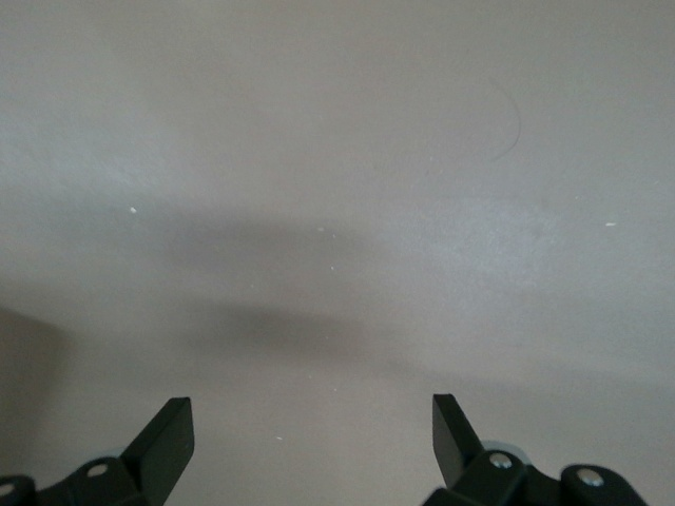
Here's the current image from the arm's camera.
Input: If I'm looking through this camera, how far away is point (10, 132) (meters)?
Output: 0.296 meters
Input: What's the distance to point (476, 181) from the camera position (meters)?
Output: 0.284 meters
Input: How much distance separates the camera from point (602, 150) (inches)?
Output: 11.0 inches
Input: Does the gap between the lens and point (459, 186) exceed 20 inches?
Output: no
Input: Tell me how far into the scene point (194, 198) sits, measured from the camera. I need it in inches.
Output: 11.5 inches
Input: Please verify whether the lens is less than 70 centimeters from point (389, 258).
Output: yes
